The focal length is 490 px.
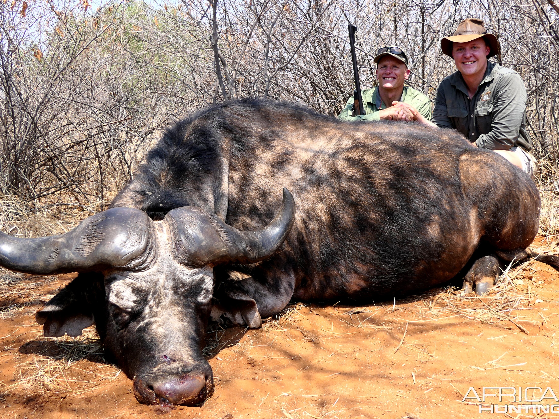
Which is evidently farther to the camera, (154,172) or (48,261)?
(154,172)

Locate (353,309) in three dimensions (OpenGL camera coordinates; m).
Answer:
(0.60, -0.81, -4.03)

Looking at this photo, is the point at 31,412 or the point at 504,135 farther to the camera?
the point at 504,135

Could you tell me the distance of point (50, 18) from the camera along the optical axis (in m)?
6.44

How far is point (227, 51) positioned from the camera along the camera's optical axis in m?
7.04

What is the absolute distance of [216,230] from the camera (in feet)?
9.76

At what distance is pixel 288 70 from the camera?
22.8 feet

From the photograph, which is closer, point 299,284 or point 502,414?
point 502,414

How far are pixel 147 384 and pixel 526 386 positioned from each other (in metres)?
2.01

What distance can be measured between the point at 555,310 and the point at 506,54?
4854mm

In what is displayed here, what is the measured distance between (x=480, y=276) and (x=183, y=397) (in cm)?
294

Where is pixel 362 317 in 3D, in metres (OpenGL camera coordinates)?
(0.64, -0.84, -3.84)

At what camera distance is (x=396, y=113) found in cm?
541

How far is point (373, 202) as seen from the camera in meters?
4.13

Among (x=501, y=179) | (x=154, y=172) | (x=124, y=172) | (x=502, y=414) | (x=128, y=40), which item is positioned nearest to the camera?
(x=502, y=414)

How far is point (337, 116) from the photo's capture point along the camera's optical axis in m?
7.47

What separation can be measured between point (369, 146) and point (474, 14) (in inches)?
172

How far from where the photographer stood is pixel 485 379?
2771mm

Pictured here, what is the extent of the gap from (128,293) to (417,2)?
664 centimetres

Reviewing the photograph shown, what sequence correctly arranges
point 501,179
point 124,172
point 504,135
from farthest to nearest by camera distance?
point 124,172 → point 504,135 → point 501,179

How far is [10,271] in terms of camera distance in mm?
4211

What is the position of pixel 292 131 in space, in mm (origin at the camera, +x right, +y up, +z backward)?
(116, 688, -4346)

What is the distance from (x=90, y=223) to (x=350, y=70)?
5332 mm
